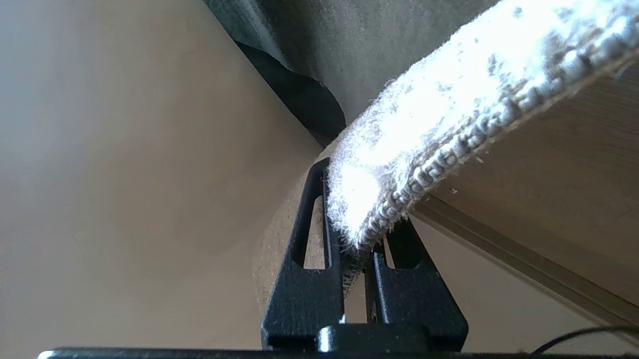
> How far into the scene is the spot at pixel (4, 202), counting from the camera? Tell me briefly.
Its depth is about 22.3 cm.
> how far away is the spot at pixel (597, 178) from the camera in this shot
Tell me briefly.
The spot at pixel (597, 178) sits about 35.7 cm away.
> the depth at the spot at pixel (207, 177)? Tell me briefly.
It's 33.4 cm away.
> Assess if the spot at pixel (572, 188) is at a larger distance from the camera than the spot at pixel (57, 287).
yes
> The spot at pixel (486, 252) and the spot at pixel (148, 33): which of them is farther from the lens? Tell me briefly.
The farther one is the spot at pixel (486, 252).
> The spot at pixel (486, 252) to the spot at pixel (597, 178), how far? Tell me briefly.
About 37.3 cm.
